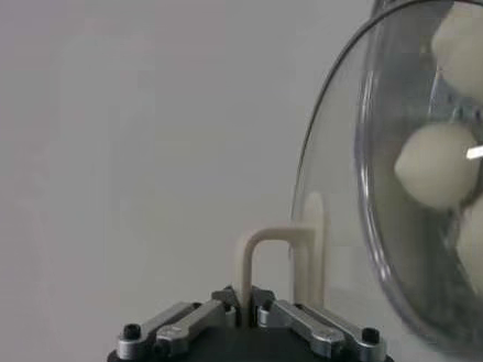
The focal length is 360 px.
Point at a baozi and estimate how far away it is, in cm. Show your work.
Position in the image: (437, 165)
Endpoints: (412, 134), (468, 190)
Size in pixels = sqrt((468 - 412)^2 + (190 - 134)^2) = 79 px
True size: about 6.4 cm
Depth = focal length * true size / size in pixels = 360 * 6.4 / 79 = 29.2 cm
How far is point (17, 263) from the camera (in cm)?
55.3
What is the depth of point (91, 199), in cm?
56.2
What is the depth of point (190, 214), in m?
0.559
